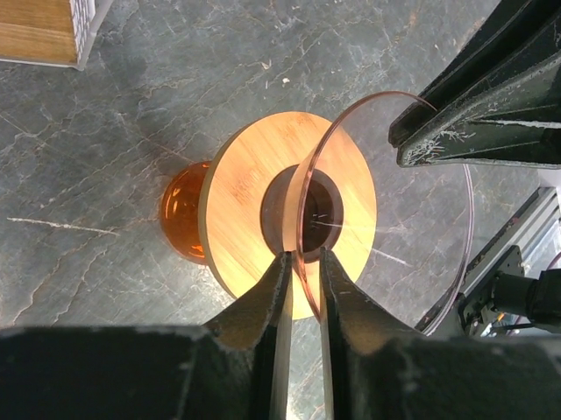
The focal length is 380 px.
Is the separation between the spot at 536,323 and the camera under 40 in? Yes.
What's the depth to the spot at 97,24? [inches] Around 11.2 in.
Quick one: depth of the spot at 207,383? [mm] It's roughly 40 mm from the lens.
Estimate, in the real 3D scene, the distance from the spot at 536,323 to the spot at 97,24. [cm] They're about 63.6 cm apart.
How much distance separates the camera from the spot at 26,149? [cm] Roughly 26.7 cm.
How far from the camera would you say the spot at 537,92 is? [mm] 149 mm.
